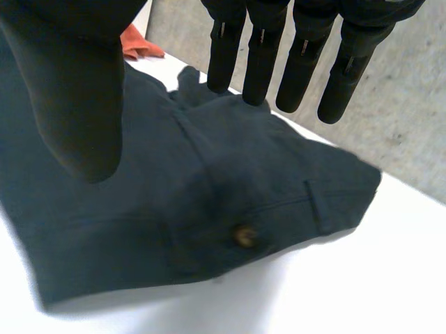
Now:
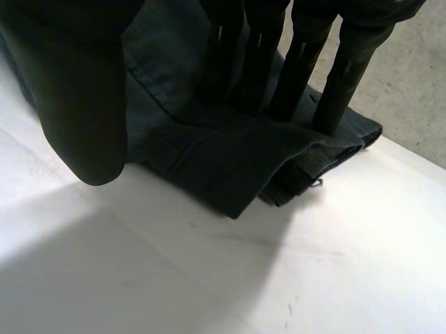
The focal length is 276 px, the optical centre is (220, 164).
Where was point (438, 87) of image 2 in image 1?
out of view
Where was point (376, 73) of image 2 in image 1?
[431, 142]
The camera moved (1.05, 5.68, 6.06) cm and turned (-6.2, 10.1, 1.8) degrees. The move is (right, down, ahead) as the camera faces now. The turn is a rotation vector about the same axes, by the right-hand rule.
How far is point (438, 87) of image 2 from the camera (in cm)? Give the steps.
Match in image 1: out of view, so can't triangulate
Estimated depth: about 46.1 cm
